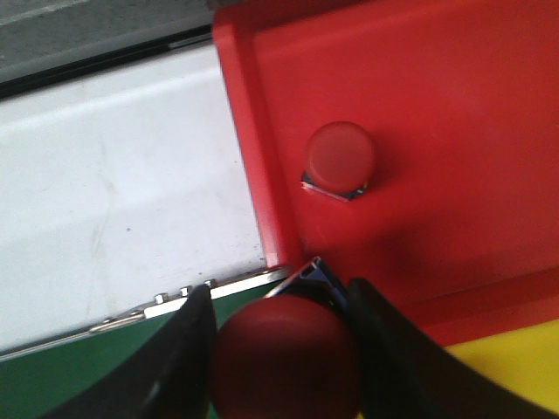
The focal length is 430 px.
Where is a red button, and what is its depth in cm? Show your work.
Location: (341, 152)
Opposite edges: (337, 193), (344, 121)
Size in pixels = √((344 - 337)² + (193 - 121)²) = 72 px
True size ≈ 3.8 cm
Depth = focal length · true size / size in pixels = 430 · 3.8 / 72 = 22.7 cm
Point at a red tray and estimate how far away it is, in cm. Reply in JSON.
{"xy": [449, 80], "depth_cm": 29.7}
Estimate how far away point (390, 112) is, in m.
0.299
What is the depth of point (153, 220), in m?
0.305
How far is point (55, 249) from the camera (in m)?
0.308
